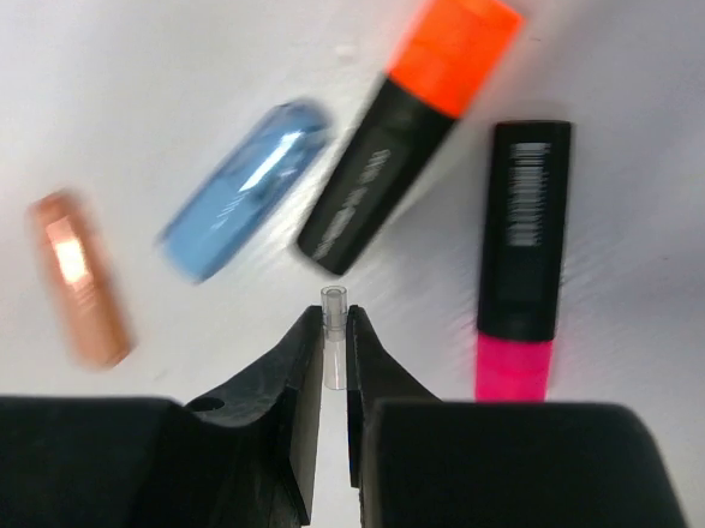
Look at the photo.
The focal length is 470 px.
how far apart the orange-capped highlighter at pixel (404, 130) and point (88, 348)
Close to 18.7 centimetres.
For the log: distance between point (689, 148) and the pink-capped highlighter at pixel (521, 275)?
~6.2 centimetres
i need the depth for point (10, 36)
Somewhere near 18.8 centimetres.
Need the closer of point (694, 426) and the orange-capped highlighter at pixel (404, 130) to the camera.
The orange-capped highlighter at pixel (404, 130) is the nearer one.
Give the depth of point (589, 348) relative to the camera.
Somewhere near 17.2 centimetres.
